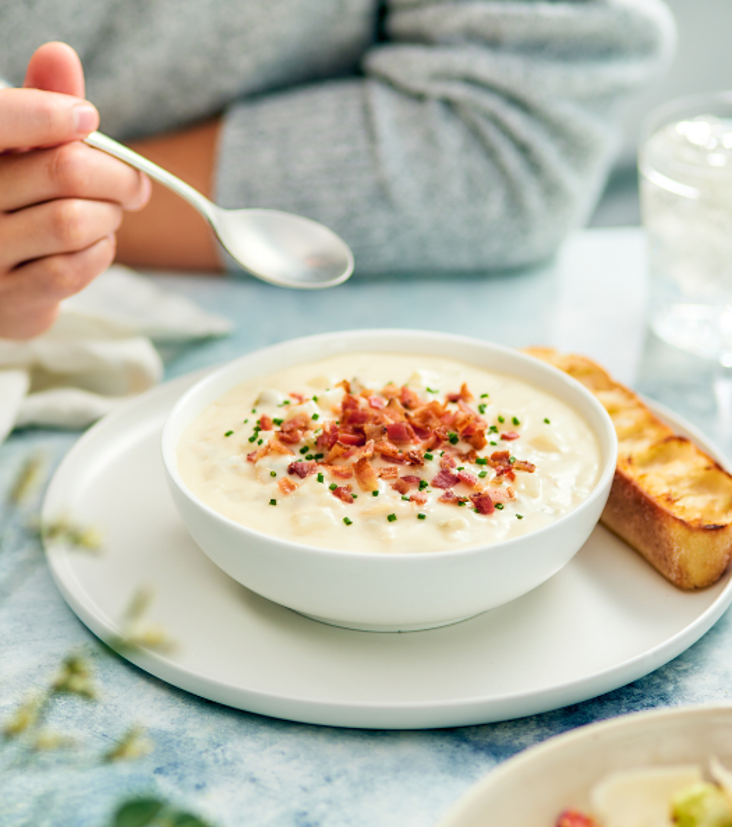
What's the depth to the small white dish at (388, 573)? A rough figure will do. roughly 0.40 m
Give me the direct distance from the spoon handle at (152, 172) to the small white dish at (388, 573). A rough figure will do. roughly 0.19 m
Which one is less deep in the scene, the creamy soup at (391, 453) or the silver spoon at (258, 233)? the creamy soup
